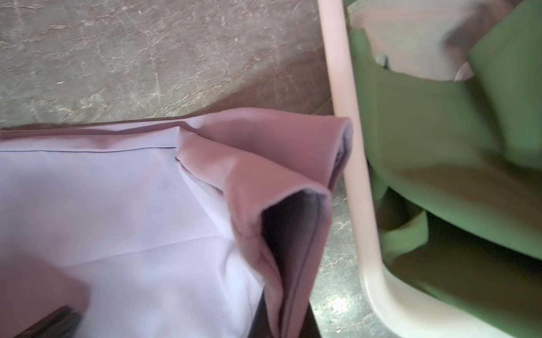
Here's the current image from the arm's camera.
<question>Distance of pixel [139, 271] from the lens?</question>
<answer>208 mm</answer>
<question>Does pixel [515, 319] or pixel [76, 278] sit farther from the camera?</question>
<answer>pixel [76, 278]</answer>
<question>What distance separates pixel [33, 293] from the camera?</question>
<answer>212 mm</answer>
